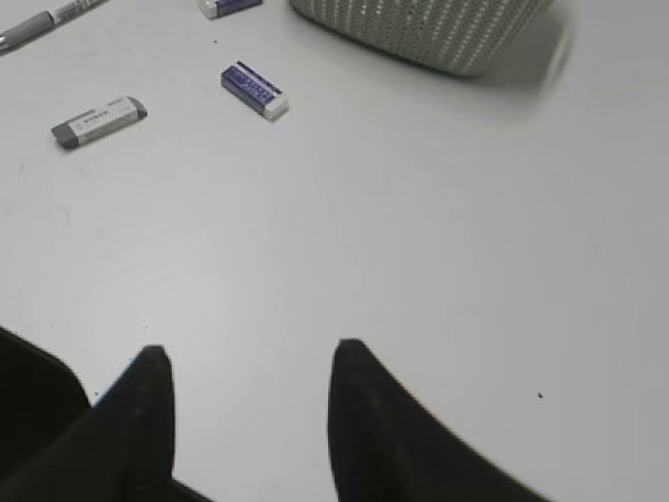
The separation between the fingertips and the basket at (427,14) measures 385 millimetres.
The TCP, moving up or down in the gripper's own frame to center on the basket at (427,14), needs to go 47 millimetres up.
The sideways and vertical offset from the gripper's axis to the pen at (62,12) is 136 millimetres left and 47 millimetres up.
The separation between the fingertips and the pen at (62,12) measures 438 millimetres.
